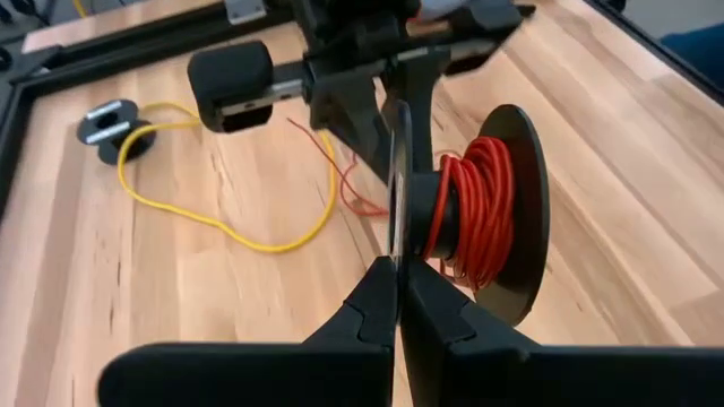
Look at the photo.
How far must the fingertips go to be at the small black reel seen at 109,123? My estimate: 16.5 in.
